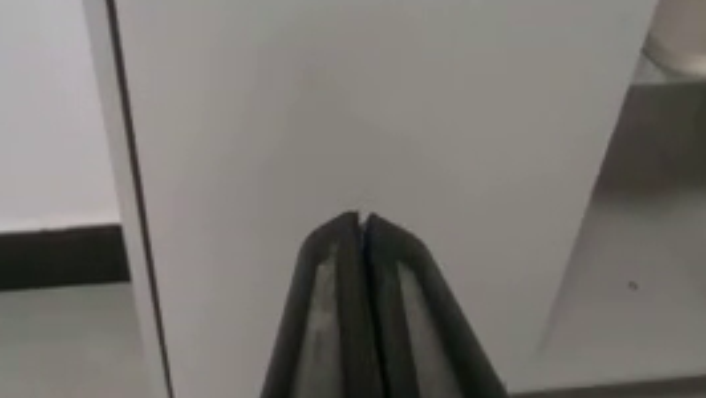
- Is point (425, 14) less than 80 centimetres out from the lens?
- Yes.
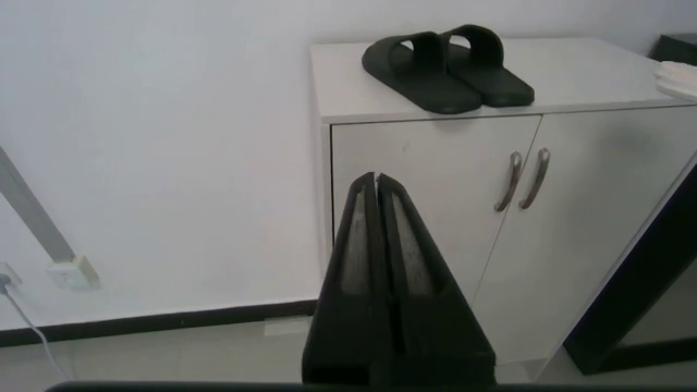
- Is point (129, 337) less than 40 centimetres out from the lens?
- No.
